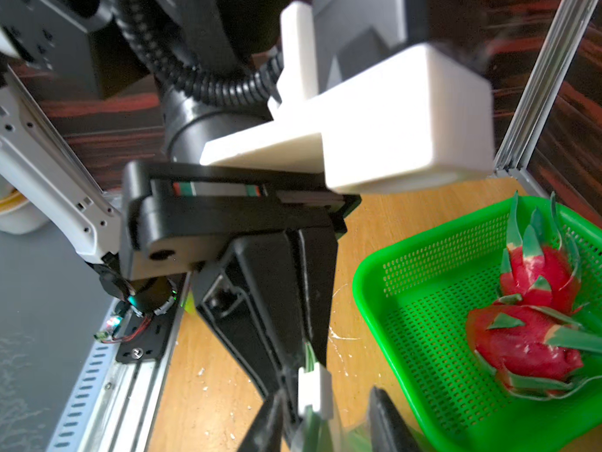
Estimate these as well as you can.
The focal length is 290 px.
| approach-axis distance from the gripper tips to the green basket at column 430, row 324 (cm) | 29.0 |
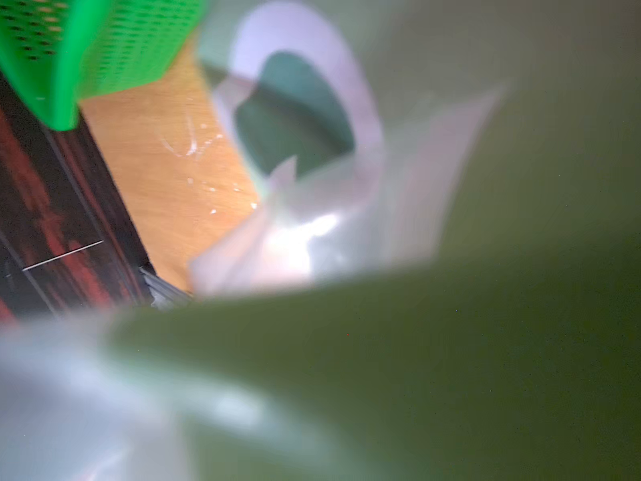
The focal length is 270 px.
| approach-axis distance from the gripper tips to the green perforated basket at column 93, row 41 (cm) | 11.1 |
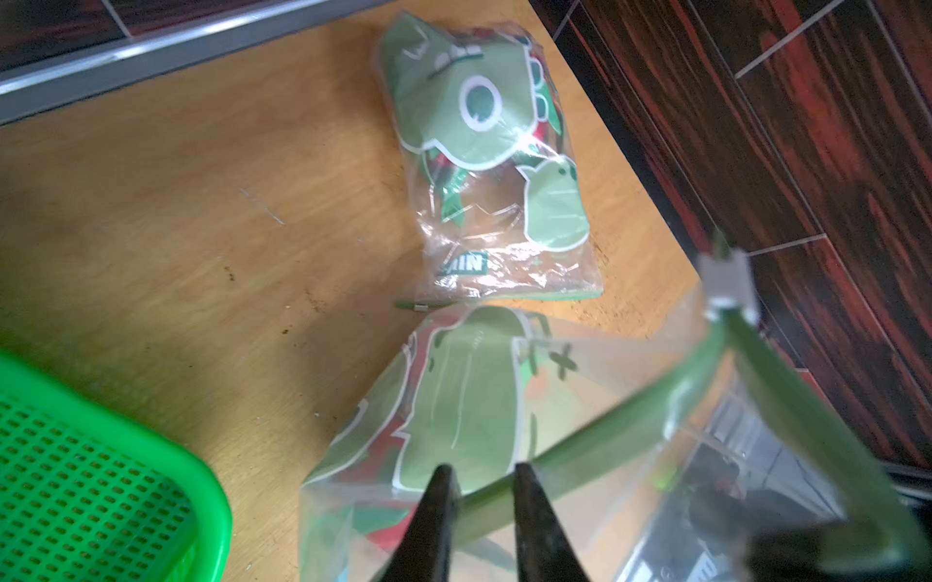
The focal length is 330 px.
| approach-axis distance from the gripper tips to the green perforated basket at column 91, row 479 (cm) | 9.7 |
